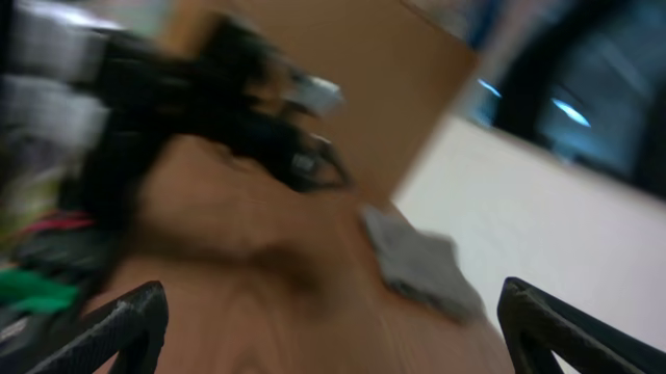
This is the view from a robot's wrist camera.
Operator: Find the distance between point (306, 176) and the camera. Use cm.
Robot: 37.3 cm
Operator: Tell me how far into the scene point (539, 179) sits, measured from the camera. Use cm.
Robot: 74.0 cm
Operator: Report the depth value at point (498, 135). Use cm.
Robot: 87.7 cm
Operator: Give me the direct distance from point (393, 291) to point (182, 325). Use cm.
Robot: 39.7 cm
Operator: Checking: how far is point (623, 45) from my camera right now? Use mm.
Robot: 683 mm
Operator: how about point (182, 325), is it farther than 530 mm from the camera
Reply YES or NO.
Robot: NO
